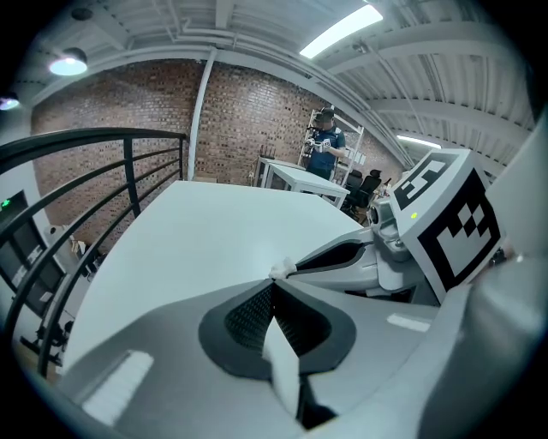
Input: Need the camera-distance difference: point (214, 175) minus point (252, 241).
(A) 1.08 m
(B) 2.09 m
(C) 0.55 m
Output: (B) 2.09 m
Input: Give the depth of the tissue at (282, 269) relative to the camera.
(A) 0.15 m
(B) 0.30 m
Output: (A) 0.15 m
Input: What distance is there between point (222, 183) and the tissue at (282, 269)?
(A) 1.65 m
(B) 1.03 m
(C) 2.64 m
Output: (C) 2.64 m
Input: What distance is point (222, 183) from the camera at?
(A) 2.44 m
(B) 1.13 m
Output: (A) 2.44 m
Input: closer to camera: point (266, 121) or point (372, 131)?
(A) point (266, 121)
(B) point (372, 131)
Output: (A) point (266, 121)
